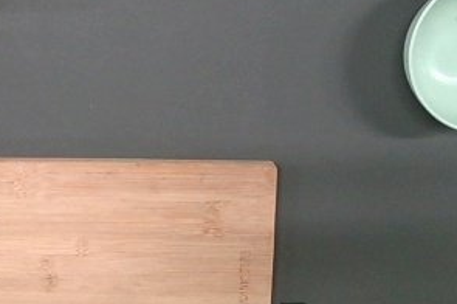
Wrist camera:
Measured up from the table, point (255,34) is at 0.0cm.
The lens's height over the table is 55.1cm.
